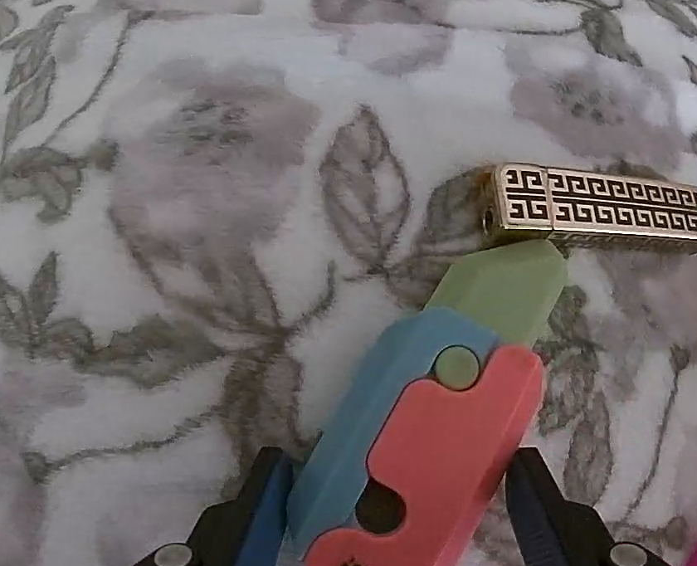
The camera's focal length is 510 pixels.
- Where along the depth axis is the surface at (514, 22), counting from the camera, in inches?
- 6.6 in or so.
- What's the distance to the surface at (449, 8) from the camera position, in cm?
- 16.7 cm from the camera.
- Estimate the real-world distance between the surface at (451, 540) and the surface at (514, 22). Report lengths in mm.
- 174 mm or so.
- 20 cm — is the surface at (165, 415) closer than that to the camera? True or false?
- true
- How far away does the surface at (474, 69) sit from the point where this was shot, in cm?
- About 15.9 cm.
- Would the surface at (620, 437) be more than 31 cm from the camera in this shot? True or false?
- false
